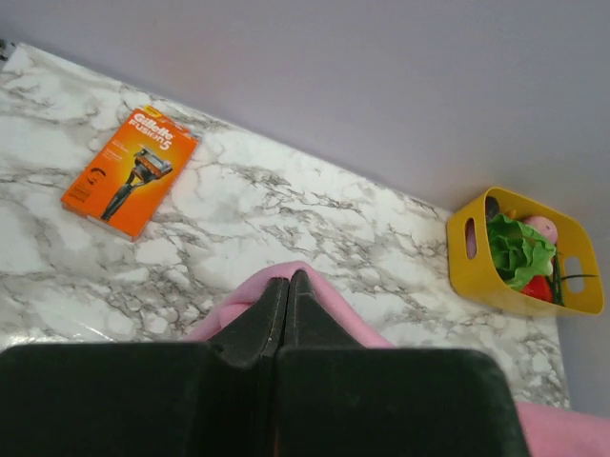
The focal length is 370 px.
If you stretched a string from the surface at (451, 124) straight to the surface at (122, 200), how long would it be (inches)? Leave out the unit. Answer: 20
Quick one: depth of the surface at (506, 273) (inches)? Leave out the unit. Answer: 25
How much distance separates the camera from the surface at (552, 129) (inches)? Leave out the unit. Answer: 22
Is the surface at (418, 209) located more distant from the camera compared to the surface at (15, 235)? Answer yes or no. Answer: yes
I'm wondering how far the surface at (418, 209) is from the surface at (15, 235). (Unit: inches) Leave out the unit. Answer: 26
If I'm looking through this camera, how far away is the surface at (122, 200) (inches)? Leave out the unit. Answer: 19
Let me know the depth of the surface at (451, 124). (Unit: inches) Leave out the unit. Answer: 23
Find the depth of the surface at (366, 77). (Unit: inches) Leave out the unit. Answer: 21
